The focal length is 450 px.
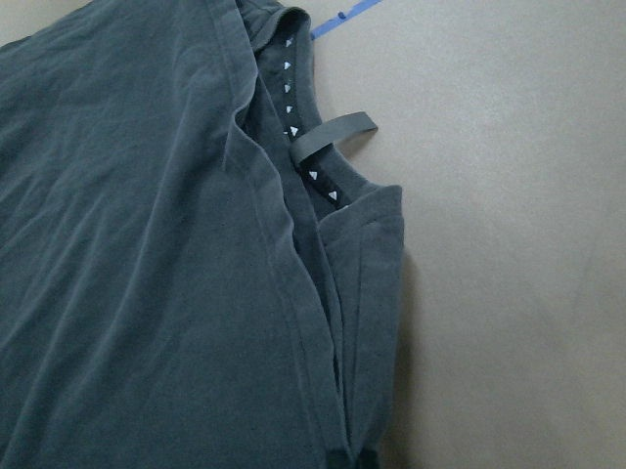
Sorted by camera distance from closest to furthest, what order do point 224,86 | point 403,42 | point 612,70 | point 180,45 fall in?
point 612,70, point 403,42, point 224,86, point 180,45

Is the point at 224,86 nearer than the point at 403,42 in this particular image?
No

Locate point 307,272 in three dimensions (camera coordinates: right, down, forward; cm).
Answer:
(-0.3, 2.0, 23.1)

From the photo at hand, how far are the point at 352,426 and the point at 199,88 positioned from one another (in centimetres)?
25.0

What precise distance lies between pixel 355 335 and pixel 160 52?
0.994ft

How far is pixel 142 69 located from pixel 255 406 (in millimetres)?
299

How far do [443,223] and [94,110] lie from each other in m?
0.313

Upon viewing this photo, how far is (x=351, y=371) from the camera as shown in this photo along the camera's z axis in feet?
0.640

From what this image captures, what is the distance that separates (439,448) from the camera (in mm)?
186

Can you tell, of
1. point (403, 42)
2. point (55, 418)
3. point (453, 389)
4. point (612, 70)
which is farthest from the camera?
point (403, 42)

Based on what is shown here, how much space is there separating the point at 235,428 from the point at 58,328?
0.144 m

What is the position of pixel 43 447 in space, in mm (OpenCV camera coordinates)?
(-148, 117, 246)

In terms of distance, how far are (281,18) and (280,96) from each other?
0.068 meters

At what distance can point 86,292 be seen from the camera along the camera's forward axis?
0.287 meters

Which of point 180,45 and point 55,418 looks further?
point 180,45

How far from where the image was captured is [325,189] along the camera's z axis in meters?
0.255

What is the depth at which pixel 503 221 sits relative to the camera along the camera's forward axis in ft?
0.706

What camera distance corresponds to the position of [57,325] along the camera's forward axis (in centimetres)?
28.4

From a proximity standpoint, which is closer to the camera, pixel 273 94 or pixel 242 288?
pixel 242 288

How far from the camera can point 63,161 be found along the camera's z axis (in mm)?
371

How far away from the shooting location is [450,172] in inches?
9.30

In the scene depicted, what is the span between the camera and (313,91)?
29.3cm

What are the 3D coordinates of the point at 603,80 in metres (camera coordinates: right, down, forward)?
(0.145, -0.077, 0.226)
